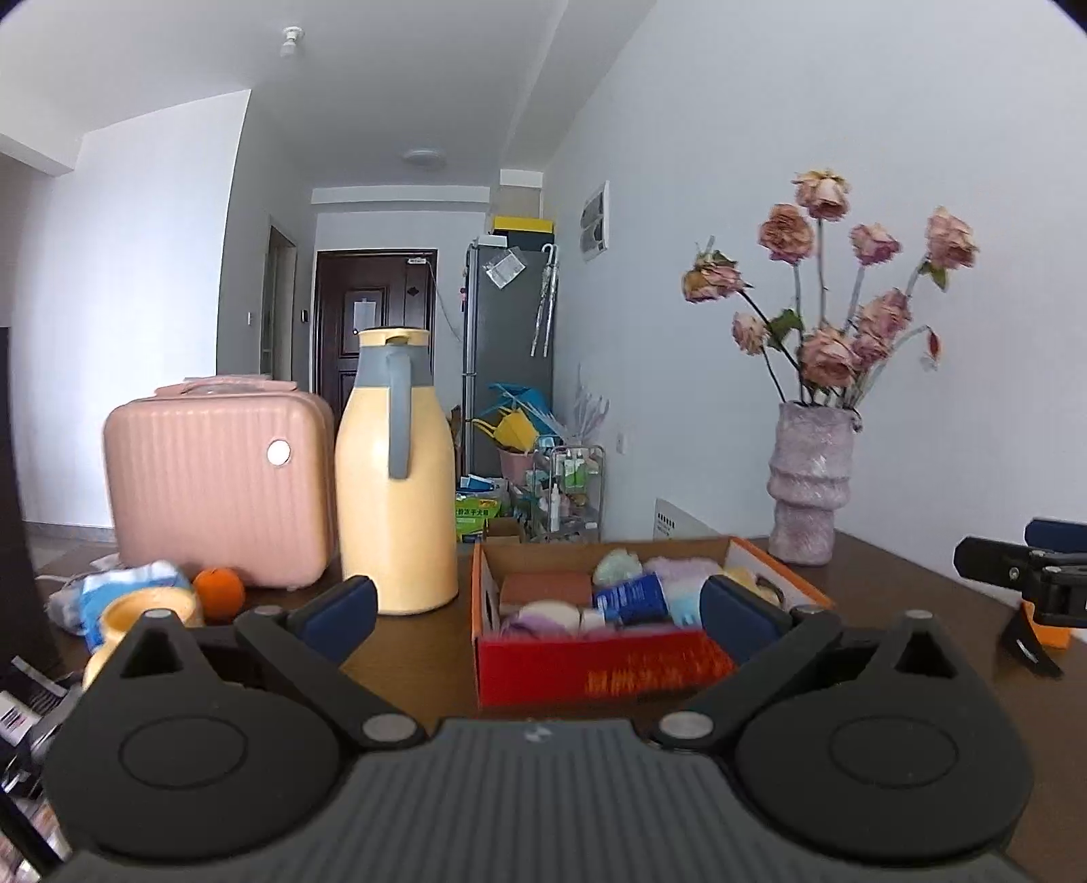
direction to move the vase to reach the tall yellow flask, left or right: left
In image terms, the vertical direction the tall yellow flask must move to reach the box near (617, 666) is down.
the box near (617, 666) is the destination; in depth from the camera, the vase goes closer
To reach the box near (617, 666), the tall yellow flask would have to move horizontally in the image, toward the right.
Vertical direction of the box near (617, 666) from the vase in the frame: down
